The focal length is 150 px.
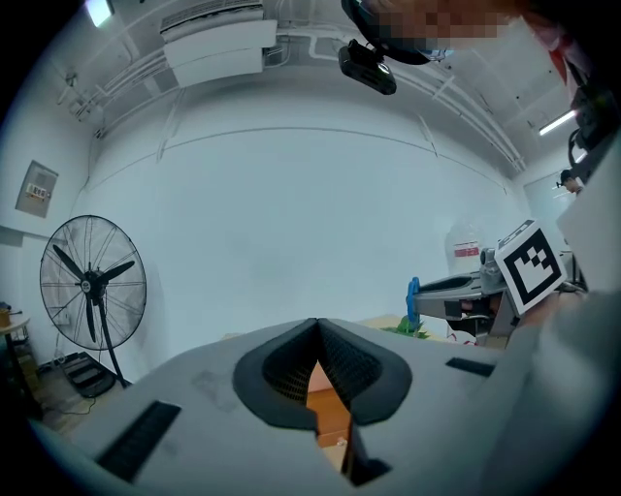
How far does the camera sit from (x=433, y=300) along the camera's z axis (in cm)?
14.3

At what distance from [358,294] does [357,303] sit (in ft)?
0.168

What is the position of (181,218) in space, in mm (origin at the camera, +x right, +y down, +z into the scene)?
(-796, -179, 705)

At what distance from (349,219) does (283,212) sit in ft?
1.274

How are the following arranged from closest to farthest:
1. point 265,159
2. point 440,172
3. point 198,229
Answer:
point 198,229, point 265,159, point 440,172

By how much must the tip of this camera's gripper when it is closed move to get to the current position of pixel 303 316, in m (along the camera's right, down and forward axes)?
(-0.062, 0.317, 0.635)

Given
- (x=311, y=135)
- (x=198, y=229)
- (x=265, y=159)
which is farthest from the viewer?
(x=311, y=135)

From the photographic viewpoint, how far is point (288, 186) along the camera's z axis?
828mm

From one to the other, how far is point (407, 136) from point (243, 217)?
162.5 centimetres

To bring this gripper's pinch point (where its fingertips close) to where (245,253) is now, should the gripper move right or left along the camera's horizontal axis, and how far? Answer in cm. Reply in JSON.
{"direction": "left", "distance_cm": 36.8}

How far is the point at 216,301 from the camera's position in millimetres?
685

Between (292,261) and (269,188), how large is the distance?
0.449m

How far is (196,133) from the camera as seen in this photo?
31.05 inches

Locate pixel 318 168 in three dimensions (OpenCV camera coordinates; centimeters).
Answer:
(3.5, -51.5, 87.3)

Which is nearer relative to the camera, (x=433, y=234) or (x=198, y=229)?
(x=198, y=229)

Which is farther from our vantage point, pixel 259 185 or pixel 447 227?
pixel 447 227

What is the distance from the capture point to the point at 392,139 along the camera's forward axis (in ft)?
3.366

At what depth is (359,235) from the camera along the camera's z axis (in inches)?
33.34

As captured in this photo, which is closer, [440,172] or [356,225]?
[356,225]

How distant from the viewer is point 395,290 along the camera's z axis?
836 millimetres

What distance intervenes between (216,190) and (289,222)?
0.498 meters

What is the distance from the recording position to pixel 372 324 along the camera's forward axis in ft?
2.336

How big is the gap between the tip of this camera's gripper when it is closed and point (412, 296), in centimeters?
14.8

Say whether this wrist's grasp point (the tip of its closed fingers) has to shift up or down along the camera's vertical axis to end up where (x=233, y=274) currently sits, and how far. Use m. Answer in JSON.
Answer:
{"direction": "down", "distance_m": 0.090}

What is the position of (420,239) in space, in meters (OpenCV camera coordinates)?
(0.769, -0.058, 0.913)

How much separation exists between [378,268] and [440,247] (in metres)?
0.616

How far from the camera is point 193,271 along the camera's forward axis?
0.683m
